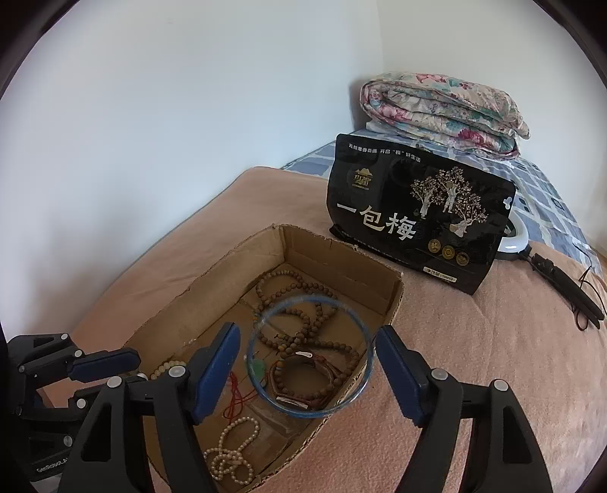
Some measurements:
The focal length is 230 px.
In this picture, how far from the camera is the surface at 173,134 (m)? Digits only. 0.346
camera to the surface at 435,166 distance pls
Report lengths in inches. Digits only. 8.5
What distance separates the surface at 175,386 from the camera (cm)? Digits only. 6.5
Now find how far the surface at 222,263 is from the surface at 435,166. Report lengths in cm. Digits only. 26.1
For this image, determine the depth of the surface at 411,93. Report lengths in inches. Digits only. 26.7
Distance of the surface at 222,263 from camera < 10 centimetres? No
